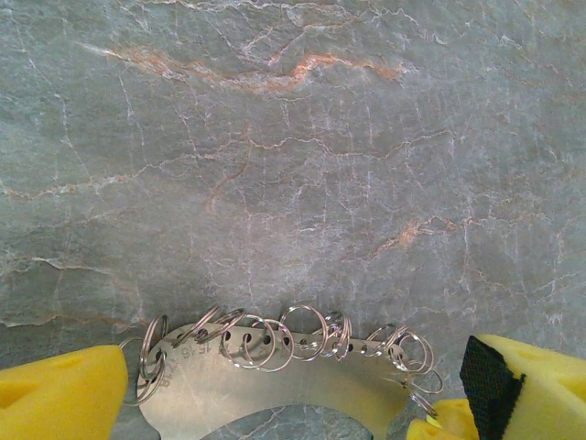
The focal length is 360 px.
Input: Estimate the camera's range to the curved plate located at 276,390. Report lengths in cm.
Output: 16.5 centimeters
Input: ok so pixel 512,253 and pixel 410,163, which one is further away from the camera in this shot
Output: pixel 512,253
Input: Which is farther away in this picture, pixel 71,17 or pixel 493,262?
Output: pixel 493,262
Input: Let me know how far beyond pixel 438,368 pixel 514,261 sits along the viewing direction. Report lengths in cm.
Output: 5.7 centimeters
